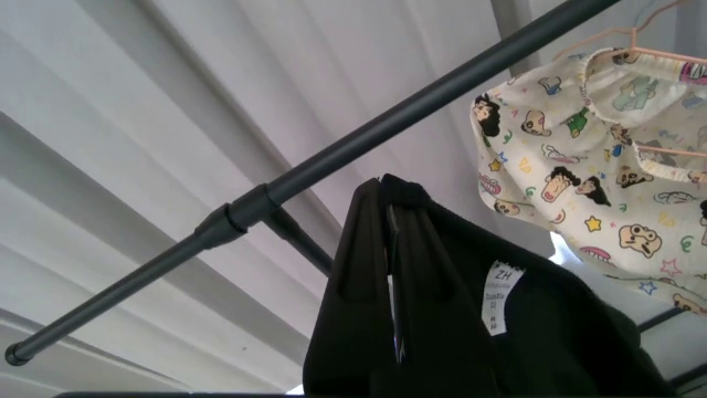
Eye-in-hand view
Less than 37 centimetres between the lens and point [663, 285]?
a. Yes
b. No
b. No
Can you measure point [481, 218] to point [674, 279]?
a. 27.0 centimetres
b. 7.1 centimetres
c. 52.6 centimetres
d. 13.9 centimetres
c. 52.6 centimetres
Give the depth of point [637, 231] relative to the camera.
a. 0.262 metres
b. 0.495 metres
b. 0.495 metres
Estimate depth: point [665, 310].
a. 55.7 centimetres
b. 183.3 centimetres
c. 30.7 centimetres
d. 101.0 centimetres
d. 101.0 centimetres
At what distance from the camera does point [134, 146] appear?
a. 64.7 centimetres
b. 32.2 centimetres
a. 64.7 centimetres
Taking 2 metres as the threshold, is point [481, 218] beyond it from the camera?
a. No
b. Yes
a. No
